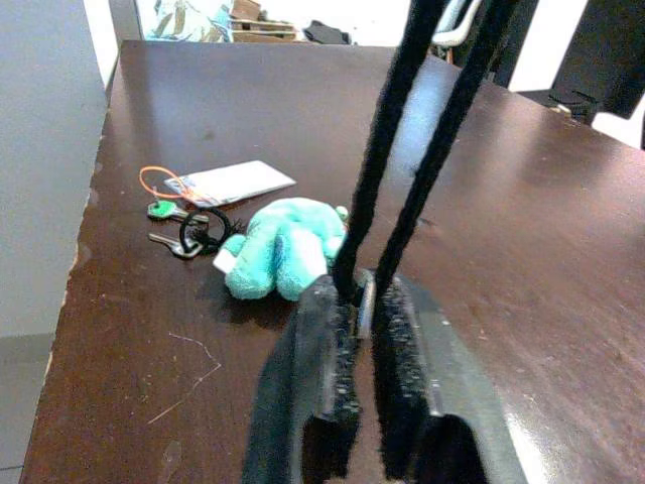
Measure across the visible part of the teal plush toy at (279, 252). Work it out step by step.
Actual size: about 9.0 cm
Edge pixels: (233, 295), (329, 207)
Size in the image = sqrt((329 - 233)^2 + (295 - 207)^2) = 130 px
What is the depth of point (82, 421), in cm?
19.0
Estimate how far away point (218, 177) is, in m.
0.381
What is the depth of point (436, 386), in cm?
6.9
